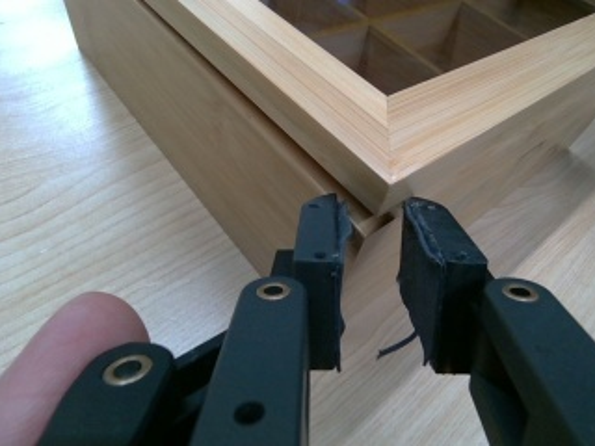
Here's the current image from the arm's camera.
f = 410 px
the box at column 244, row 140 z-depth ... 14 cm
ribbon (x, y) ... Not in this picture
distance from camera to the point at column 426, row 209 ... 9 cm
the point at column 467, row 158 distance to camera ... 12 cm
